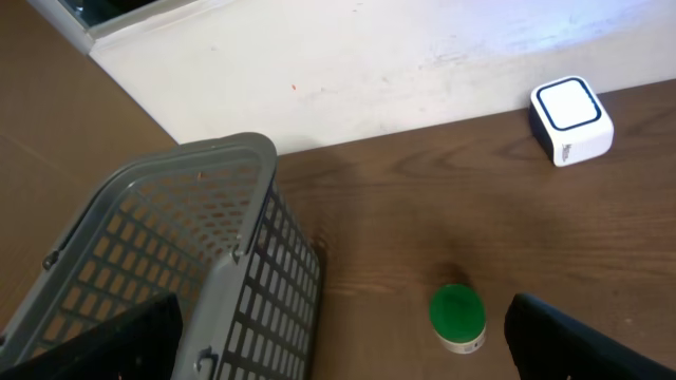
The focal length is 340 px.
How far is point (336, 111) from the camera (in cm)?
71.7
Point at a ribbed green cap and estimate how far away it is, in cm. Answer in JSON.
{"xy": [456, 306], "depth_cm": 41.5}
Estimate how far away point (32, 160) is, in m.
0.535
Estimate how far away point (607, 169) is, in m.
0.534
